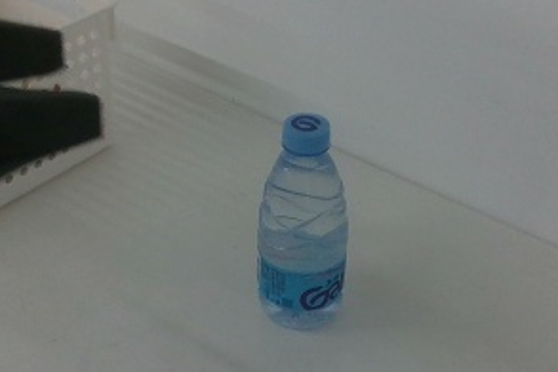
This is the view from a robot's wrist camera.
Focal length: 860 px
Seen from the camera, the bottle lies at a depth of 575 millimeters.
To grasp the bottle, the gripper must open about 61 millimeters.
